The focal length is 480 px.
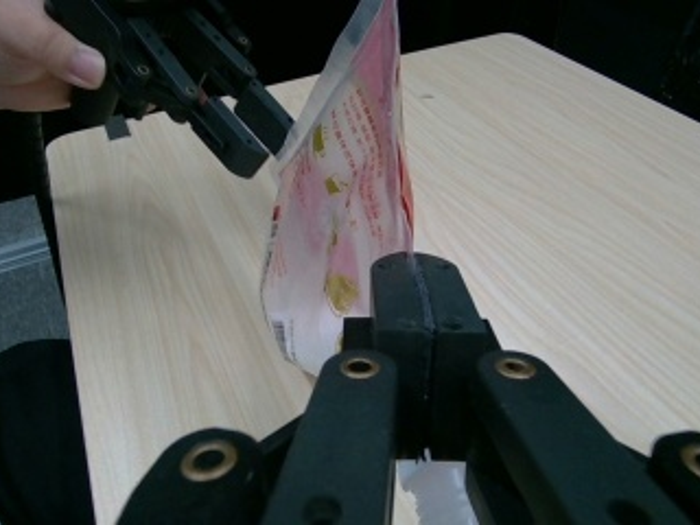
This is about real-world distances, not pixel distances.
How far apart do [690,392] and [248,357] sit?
0.262m

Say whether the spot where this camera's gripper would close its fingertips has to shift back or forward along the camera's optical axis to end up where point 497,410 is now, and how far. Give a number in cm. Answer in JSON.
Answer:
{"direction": "back", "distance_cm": 4.8}

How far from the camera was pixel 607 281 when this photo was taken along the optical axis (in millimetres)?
328

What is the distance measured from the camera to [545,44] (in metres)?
1.435

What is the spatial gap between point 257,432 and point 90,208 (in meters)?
0.252

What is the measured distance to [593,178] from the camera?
1.351 ft

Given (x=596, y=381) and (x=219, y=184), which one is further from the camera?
(x=219, y=184)

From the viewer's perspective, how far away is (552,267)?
33.8 centimetres

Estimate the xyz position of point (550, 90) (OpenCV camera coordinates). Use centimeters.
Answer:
(22.7, -19.5, 52.7)

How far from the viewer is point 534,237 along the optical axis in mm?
361

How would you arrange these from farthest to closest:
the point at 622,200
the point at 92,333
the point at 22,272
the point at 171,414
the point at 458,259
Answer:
the point at 22,272 > the point at 622,200 > the point at 458,259 > the point at 92,333 > the point at 171,414

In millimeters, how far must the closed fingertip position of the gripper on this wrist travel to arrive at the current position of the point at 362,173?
37

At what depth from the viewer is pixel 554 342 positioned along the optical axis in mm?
294

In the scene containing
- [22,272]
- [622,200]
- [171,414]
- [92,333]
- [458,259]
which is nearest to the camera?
[171,414]

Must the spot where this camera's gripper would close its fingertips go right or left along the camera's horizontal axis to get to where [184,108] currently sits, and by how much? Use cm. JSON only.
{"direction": "left", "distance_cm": 9.2}

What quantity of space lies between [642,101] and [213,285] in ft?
1.601

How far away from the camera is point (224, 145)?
0.788 ft

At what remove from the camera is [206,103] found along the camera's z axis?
0.233m

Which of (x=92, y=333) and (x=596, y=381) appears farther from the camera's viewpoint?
(x=92, y=333)

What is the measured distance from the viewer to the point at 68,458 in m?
0.335

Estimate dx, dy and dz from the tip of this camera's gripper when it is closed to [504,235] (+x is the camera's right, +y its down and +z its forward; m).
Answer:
(0.106, -0.028, 0.251)

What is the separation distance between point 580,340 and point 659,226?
14.6 cm

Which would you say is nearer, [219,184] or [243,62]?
[243,62]

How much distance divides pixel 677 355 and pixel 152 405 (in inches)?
12.41

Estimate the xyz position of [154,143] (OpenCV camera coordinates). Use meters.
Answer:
(-0.189, -0.115, 0.465)

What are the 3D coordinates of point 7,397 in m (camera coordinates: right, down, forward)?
(-0.252, 0.099, 0.358)

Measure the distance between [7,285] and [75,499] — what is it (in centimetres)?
104.3
